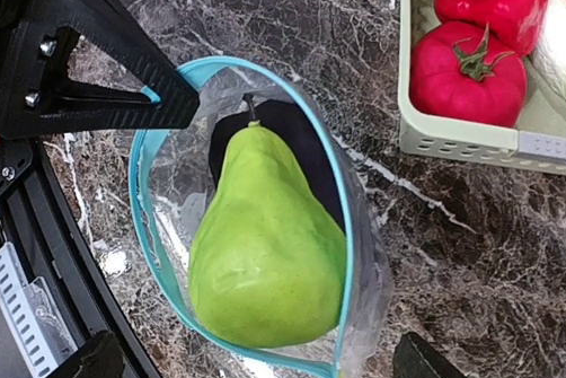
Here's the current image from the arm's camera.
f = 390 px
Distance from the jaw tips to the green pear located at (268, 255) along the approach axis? approximately 1.3 inches
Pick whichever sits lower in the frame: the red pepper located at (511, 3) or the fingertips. the fingertips
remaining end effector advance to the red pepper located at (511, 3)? approximately 5.5 inches
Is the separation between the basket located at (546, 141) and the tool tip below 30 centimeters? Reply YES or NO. YES
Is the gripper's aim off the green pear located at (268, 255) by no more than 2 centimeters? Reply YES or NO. YES
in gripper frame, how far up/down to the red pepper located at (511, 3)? 3.6 inches up
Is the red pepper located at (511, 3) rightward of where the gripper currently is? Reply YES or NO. YES
